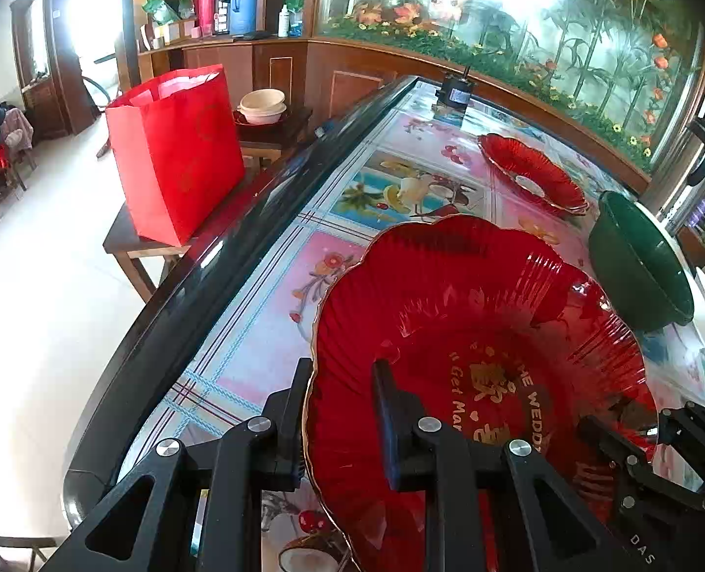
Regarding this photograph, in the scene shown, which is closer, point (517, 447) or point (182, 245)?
point (517, 447)

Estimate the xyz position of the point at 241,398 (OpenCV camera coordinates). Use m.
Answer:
(-0.053, 0.054, 0.132)

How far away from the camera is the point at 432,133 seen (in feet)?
1.151

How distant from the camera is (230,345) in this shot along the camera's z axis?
0.148m

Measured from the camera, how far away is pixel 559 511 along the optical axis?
0.140 feet

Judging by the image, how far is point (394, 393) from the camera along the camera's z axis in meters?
0.096

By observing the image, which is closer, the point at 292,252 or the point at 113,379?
the point at 113,379

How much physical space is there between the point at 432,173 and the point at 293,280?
190 millimetres

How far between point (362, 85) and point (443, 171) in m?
1.116

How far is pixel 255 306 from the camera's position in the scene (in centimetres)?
16.5

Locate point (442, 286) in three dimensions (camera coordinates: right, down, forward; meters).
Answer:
(0.050, 0.000, 0.165)

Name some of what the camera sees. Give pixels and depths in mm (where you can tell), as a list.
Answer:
- steel kettle (689, 168)
- large red scalloped wedding plate (468, 319): 169 mm
- green bowl (640, 261)
- table (257, 339): 152 mm
- red bag (174, 148): 377 mm

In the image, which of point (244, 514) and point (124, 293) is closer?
point (244, 514)

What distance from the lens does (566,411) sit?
13.8 centimetres

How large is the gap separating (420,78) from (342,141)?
1.383 feet

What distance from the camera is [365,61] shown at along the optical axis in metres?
1.015

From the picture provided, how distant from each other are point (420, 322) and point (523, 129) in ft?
1.787

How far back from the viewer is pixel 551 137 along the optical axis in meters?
0.489
